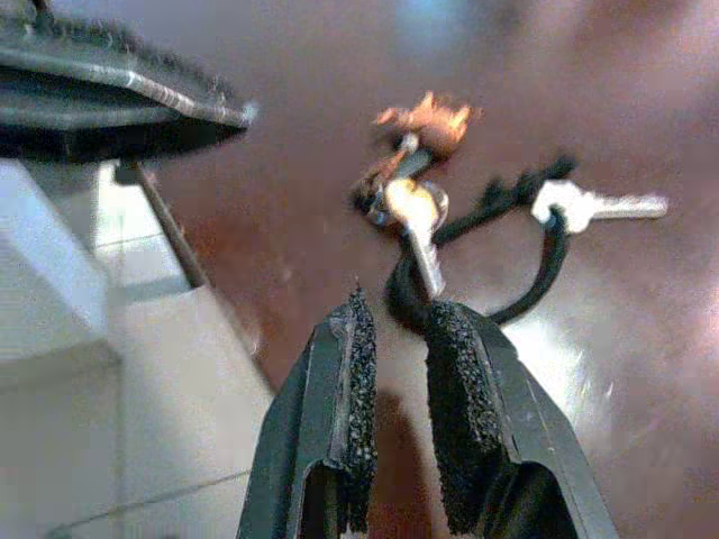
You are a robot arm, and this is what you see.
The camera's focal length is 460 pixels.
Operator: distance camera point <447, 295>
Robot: 149 mm
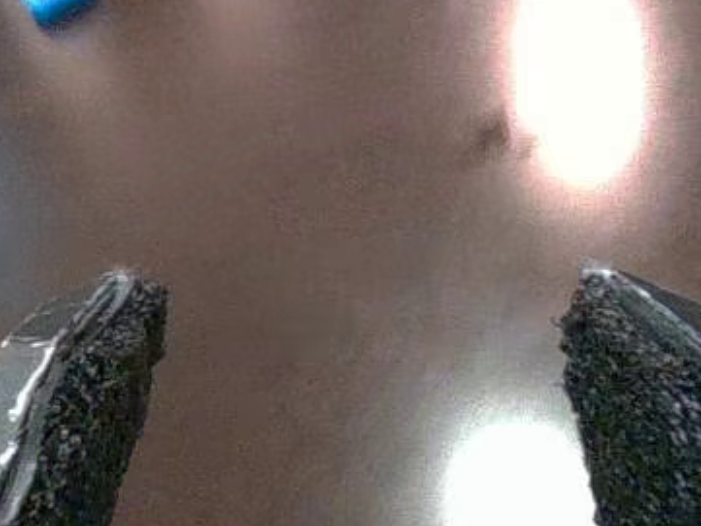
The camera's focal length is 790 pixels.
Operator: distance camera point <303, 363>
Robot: 290 mm
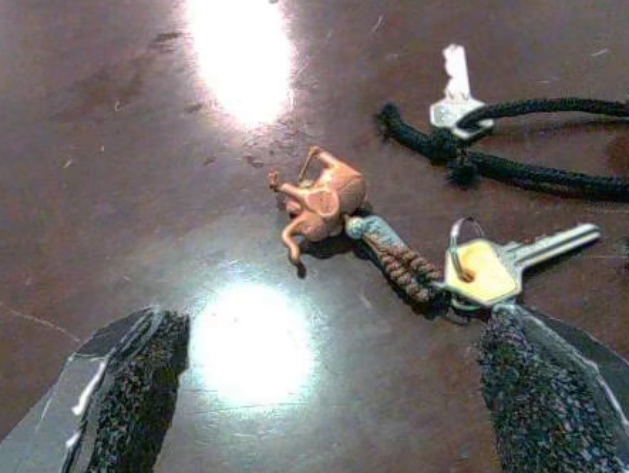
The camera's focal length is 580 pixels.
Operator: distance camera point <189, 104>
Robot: 237 mm
